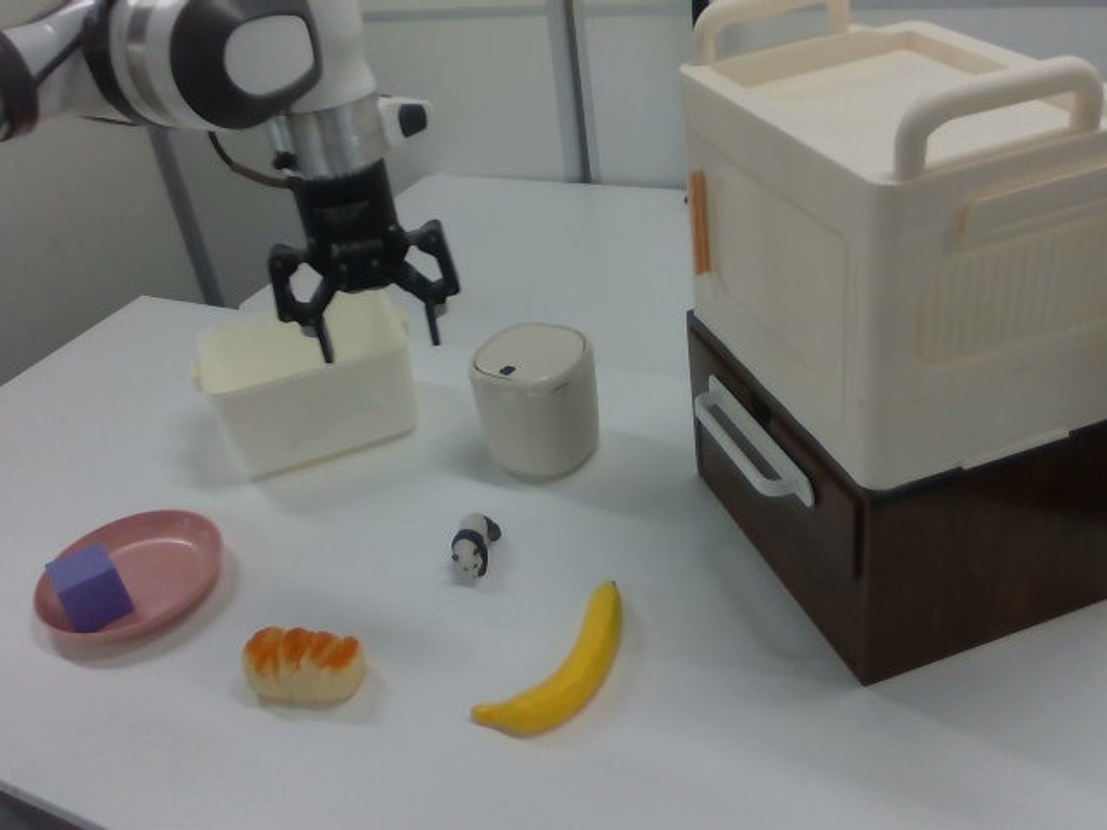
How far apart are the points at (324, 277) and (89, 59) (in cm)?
23.2
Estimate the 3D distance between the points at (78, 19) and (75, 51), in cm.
2.0
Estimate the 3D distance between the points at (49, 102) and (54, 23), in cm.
5.3
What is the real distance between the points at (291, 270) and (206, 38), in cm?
22.8
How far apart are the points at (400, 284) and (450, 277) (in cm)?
4.1
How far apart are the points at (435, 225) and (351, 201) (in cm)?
8.0
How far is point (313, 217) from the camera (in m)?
0.802
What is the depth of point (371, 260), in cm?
83.6
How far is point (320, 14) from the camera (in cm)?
72.2
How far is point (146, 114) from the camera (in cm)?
70.8
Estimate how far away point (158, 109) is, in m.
0.691
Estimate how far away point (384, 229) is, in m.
0.822
